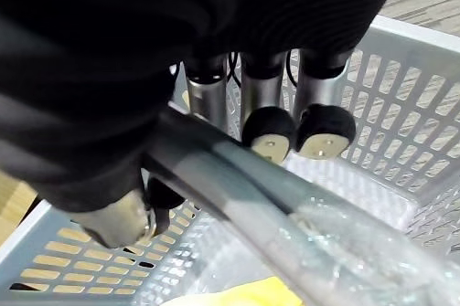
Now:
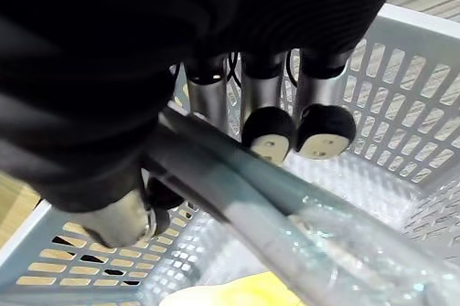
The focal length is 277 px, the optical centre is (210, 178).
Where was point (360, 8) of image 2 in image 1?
on the gripper
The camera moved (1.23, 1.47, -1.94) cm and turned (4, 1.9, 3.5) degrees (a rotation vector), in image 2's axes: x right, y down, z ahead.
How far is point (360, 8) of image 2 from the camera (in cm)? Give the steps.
Match in image 1: it moves with the camera, so can't triangulate
Depth by eye ≈ 7.0 cm
